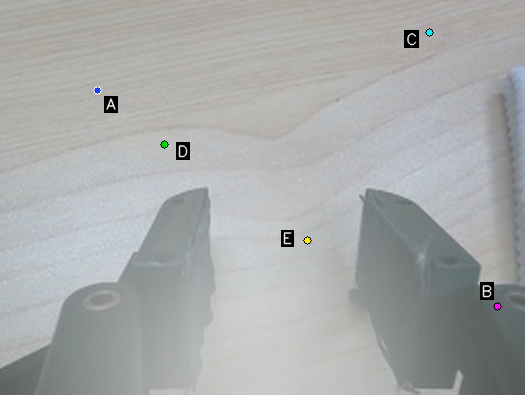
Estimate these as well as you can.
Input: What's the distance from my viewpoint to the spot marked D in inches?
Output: Somewhere near 4.9 inches.
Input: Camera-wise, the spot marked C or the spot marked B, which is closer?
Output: The spot marked B, by the look of it.
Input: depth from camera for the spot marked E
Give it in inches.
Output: Maybe 4.6 inches.
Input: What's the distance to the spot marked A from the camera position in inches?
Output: That's 5.2 inches.
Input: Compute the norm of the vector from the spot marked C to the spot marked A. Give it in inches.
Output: Approximately 4.2 inches.
